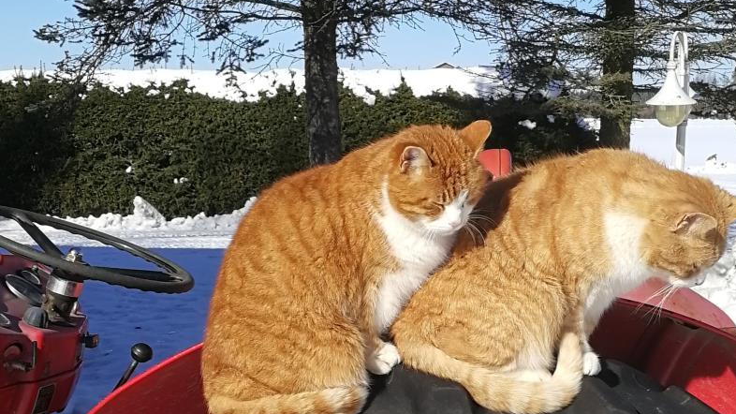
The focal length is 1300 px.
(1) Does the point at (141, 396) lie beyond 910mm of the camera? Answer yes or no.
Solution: yes
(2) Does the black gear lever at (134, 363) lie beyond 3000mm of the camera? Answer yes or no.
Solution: no
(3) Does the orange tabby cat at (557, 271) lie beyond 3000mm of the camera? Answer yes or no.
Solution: no
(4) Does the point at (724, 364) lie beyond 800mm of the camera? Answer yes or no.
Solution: yes
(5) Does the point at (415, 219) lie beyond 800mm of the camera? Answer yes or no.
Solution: yes
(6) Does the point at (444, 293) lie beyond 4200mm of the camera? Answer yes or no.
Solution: no
